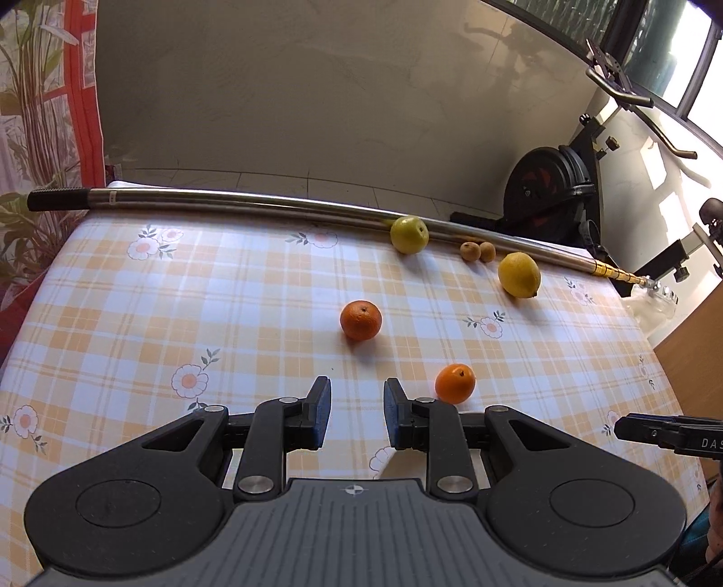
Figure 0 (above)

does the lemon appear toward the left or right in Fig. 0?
right
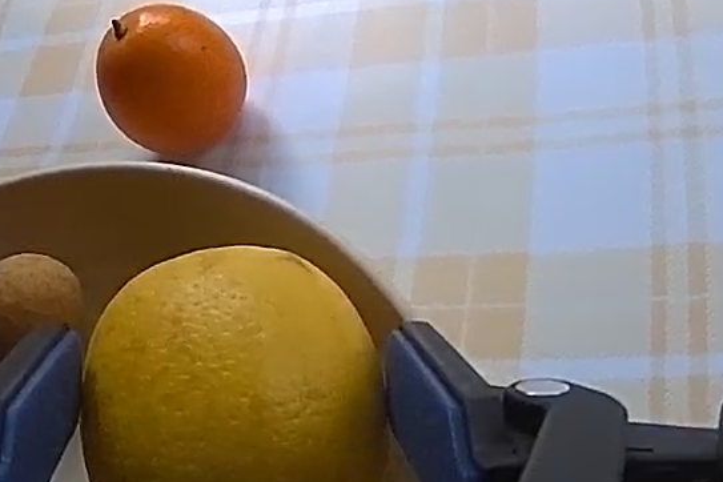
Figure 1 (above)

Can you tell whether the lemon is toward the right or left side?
left
